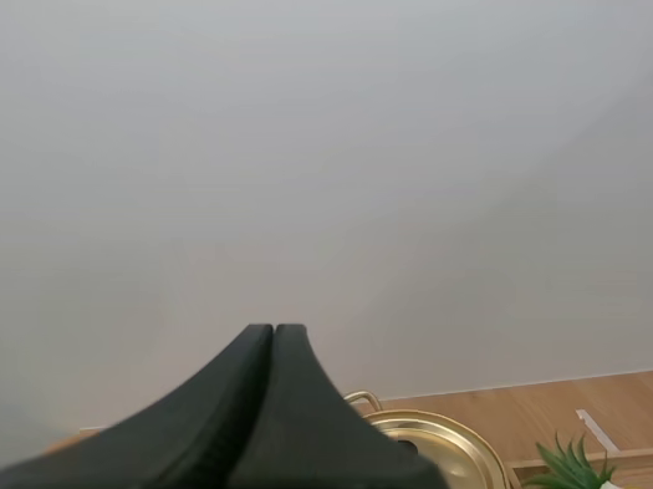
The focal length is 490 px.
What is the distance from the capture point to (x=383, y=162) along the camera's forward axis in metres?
0.53

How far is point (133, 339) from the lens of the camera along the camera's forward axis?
59.5cm

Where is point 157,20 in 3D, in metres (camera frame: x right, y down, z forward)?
(-0.168, -0.222, 0.466)

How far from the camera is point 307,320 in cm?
59.6

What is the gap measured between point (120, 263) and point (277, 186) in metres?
0.21

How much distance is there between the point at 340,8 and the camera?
470 mm

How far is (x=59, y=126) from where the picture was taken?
1.645 ft

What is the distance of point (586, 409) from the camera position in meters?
0.58

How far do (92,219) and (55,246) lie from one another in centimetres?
5.7

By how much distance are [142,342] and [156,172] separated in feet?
0.71

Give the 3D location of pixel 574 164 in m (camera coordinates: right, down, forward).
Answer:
(0.280, -0.090, 0.539)

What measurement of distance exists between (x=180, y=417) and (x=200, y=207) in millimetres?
488

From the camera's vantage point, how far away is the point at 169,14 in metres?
0.47

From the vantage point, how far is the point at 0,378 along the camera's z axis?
0.61 metres

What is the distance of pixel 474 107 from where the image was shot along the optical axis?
1.677ft

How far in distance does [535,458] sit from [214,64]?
0.53 meters

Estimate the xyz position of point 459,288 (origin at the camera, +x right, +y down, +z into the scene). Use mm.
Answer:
(161, 52, 588)

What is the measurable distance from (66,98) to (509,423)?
611 millimetres
